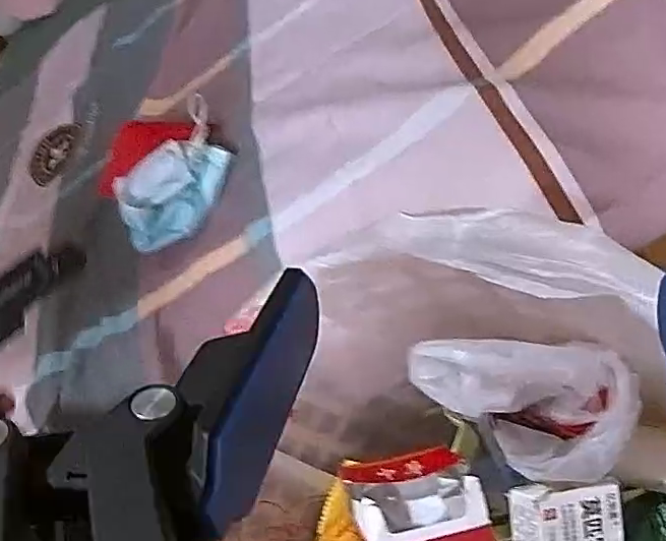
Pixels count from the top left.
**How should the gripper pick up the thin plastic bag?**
Pinch a gathered fold of the plastic and lift slowly so it doesn't tear or spill.

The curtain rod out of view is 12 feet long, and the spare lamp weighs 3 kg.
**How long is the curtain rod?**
12 feet

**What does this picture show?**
A gripper is over a patterned fabric surface with a crumpled light blue item, a clear plastic bag and some packages on it.

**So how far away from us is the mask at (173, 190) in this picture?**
16.2 in.

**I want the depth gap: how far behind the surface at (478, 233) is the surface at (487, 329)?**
2.7 in.

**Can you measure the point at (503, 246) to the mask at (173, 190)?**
10.4 in.

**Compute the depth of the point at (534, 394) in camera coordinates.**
9.4 in.

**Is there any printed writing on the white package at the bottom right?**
Yes, dark printed characters.

